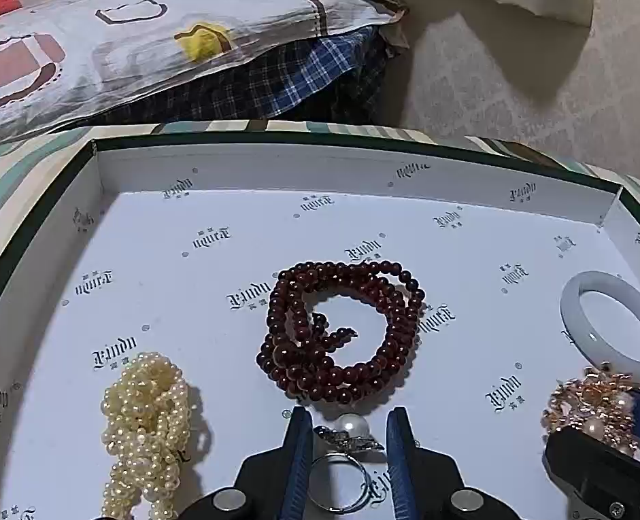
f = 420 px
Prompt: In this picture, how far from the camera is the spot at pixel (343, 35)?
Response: Estimated at 704 millimetres.

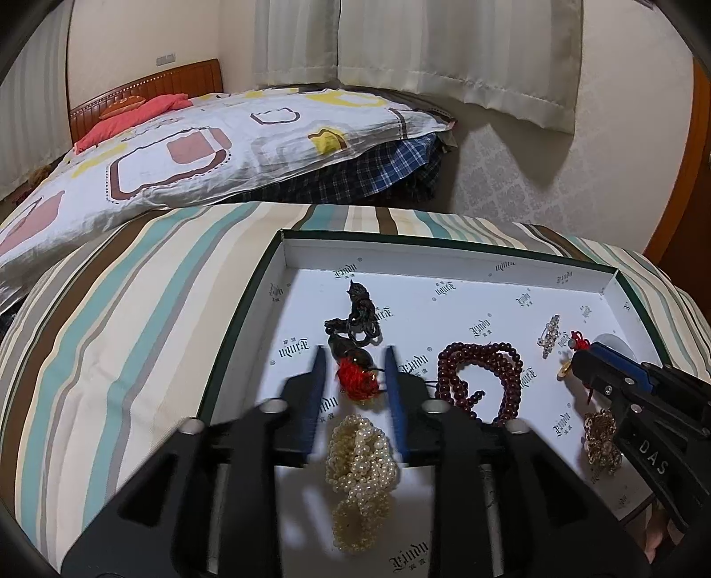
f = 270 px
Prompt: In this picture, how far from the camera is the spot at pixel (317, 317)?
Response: Estimated at 176 millimetres.

